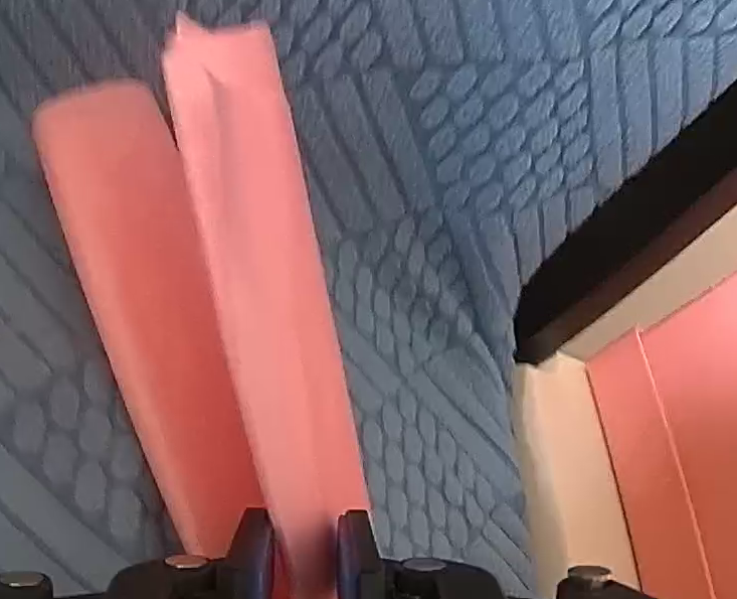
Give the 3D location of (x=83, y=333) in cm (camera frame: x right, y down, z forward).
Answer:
(-7.4, 0.8, 18.7)

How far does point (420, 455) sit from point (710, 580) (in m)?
0.14

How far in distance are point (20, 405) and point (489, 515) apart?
15.6cm

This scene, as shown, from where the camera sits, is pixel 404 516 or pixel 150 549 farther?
pixel 404 516

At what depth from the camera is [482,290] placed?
284 millimetres

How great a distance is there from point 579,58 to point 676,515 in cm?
18.8

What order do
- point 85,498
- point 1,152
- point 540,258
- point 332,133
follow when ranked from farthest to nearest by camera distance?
point 540,258, point 332,133, point 1,152, point 85,498

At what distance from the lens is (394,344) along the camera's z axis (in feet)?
0.86

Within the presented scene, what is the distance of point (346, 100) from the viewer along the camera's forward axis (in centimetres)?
22.6

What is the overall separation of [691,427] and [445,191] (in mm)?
150

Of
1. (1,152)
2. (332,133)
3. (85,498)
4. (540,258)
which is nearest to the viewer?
(85,498)

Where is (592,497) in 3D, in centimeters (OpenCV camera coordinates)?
(9.4, 8.1, 29.7)

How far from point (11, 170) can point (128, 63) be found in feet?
0.15

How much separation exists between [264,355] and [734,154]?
203 mm

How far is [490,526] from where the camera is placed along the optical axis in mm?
244

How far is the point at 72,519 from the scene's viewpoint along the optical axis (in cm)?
15.9

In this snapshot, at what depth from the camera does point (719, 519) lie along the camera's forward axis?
0.28 m

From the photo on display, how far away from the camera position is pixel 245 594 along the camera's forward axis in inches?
3.76

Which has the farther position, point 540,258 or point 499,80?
point 540,258

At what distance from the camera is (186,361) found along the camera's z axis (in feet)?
0.55

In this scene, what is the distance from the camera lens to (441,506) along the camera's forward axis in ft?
0.77

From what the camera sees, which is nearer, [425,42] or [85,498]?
[85,498]

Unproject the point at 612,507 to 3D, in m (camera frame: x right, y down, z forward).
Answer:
(0.105, 0.087, 0.303)
